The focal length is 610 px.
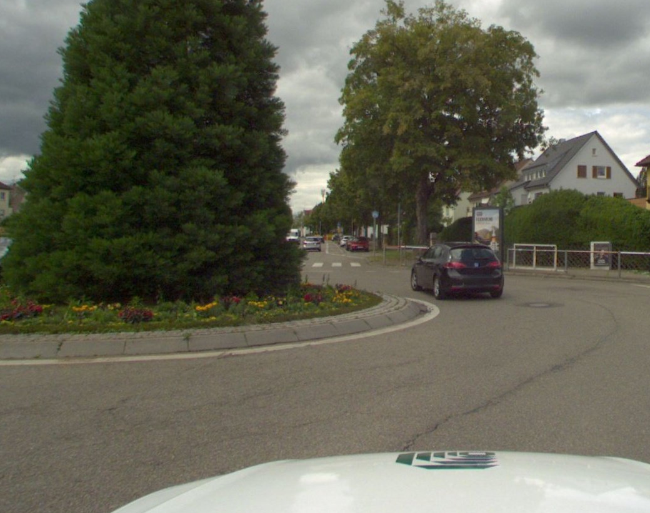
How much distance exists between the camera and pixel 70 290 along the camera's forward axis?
11402mm

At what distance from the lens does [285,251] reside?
1316 centimetres

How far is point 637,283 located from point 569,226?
630 cm

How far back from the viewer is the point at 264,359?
7.82m

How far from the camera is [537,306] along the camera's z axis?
42.7 feet

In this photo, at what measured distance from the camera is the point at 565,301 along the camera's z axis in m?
13.7

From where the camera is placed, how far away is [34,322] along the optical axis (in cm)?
995

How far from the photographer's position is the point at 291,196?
1362 centimetres

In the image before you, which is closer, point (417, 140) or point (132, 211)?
point (132, 211)

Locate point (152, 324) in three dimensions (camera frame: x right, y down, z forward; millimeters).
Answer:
(-2399, 949, 9535)

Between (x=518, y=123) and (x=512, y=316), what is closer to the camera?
(x=512, y=316)

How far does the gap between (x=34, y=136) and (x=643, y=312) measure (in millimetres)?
12288

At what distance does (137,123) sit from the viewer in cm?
1151

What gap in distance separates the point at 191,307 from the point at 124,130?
11.0 feet

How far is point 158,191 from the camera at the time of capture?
37.7ft

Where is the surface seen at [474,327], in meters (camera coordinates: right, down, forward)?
(2.58, 1.20, 10.13)

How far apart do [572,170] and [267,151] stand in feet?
174

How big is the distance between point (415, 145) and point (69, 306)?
74.1ft

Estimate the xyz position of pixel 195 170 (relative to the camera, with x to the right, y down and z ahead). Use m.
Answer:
(-2.23, -1.57, 11.59)

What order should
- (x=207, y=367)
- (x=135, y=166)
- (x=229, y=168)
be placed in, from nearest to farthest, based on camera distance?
1. (x=207, y=367)
2. (x=135, y=166)
3. (x=229, y=168)

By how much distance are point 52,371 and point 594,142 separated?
199 ft

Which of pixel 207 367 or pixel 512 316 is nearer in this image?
pixel 207 367

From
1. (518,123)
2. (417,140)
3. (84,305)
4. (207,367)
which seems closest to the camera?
(207,367)
